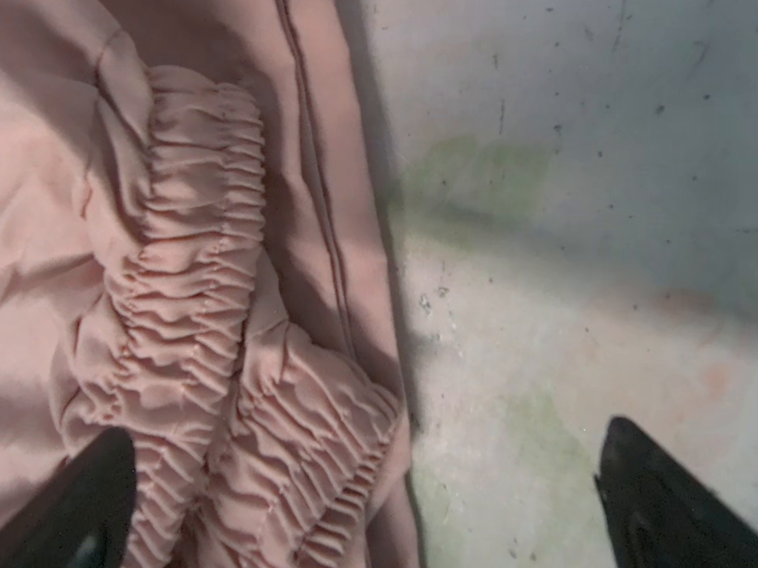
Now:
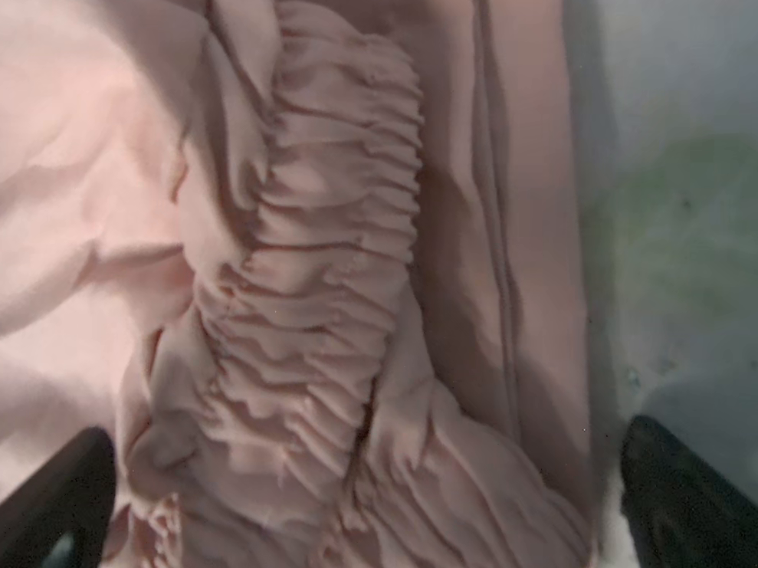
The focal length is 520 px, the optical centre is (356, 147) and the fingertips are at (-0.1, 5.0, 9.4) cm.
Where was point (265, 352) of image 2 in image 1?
[162, 317]
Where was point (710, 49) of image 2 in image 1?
[447, 83]
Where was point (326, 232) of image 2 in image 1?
[198, 225]
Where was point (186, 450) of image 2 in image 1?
[108, 403]
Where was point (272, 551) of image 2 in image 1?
[179, 455]
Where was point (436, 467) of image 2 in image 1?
[292, 378]
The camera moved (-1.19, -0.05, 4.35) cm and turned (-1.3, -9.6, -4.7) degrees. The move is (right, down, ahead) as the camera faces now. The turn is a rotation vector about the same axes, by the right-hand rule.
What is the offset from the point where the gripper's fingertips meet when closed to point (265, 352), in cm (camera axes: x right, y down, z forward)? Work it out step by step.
Same point in image 1: (162, 317)
Lens distortion: small
With the camera's turn undone = (162, 317) rotated by (1.3, 9.6, 4.7) degrees = (245, 284)
Disparity in y = 284 - 352 = -68 px
Pixels from centre = 284 - 147 = 137 px
Depth = (focal length * move down - pixels from centre * move ahead) / disparity = (520 * (-0.05) - 137 * 4.35) / (-68) = (-26 - 595.95) / (-68) = -621.95 / (-68) = 9.1 cm
Right of the camera ~ -1.6 cm
Down from the camera ~ 3.4 cm
Offset = (right, down, depth) - fingertips = (-1.6, 3.4, 9.1) - (-0.1, 5.0, 9.4) = (-1.5, -1.6, -0.3) cm
Would closing now pinch that exact spot? maybe
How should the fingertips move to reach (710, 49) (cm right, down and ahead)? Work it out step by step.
Same point in image 1: (447, 83)
Lens distortion: small
With the camera's turn undone = (447, 83) rotated by (1.3, 9.6, 4.7) degrees = (547, 79)
Disparity in x = 547 - 710 = -163 px
Pixels from centre = 547 - 356 = 191 px
Depth = (focal length * move right - pixels from centre * move ahead) / disparity = (520 * (-1.19) - 191 * 4.35) / (-163) = (-618.8 - 830.85) / (-163) = -1449.65 / (-163) = 8.9 cm
Right of the camera = (x - centre x) * depth / focal length = (710 - 356) * 8.9 / 520 = 6.1 cm
Down from the camera = (y - centre y) * depth / focal length = (49 - 147) * 8.9 / 520 = -1.7 cm
Offset = (right, down, depth) - fingertips = (6.1, -1.7, 8.9) - (-0.1, 5.0, 9.4) = (6.2, -6.7, -0.5) cm
Would closing now pinch that exact spot? no
